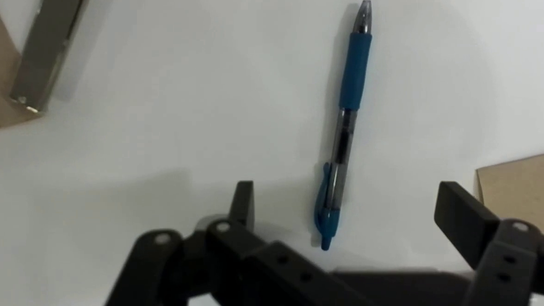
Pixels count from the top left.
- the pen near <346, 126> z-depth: 0.188 m
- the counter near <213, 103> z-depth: 0.190 m
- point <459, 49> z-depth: 0.183 m
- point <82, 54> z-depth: 0.181 m
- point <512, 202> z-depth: 0.209 m
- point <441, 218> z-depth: 0.152 m
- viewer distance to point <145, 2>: 0.174 m
